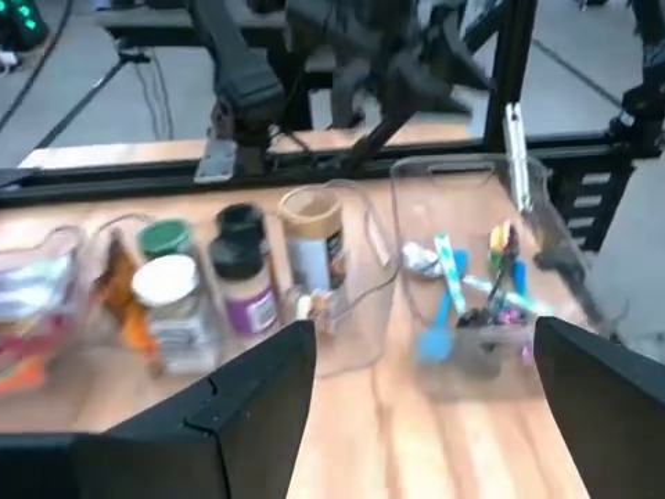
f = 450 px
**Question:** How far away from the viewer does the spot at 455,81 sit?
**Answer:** Estimated at 15.9 inches.

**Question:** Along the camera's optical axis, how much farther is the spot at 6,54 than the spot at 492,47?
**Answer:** My estimate is 125.8 inches.

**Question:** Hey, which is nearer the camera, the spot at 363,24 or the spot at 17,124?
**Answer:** The spot at 363,24 is nearer.

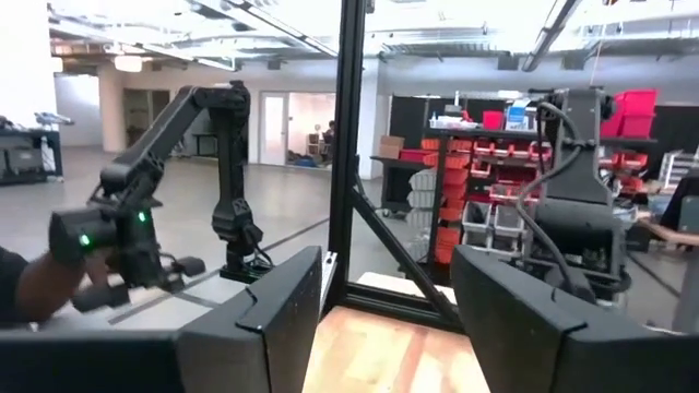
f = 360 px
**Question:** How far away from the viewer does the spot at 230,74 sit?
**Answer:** Estimated at 216.5 inches.

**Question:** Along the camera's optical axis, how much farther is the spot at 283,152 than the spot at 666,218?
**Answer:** My estimate is 154.0 inches.

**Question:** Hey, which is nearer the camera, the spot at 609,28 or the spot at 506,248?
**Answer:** The spot at 506,248 is nearer.

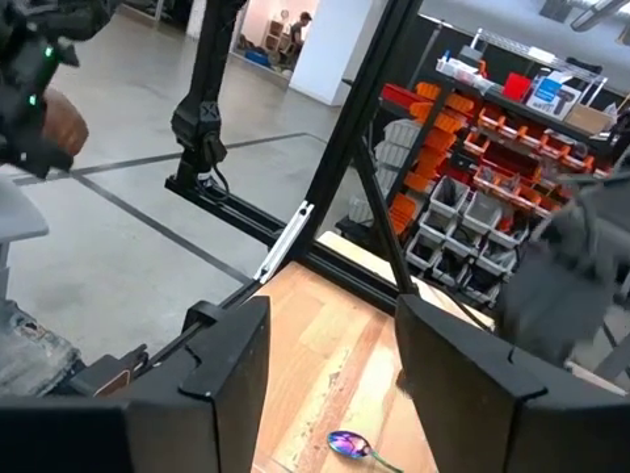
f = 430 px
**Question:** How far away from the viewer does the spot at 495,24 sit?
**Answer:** Estimated at 171.0 inches.

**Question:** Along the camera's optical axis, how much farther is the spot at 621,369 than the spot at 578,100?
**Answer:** My estimate is 15.4 inches.

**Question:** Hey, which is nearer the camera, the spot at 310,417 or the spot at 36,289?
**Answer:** The spot at 310,417 is nearer.

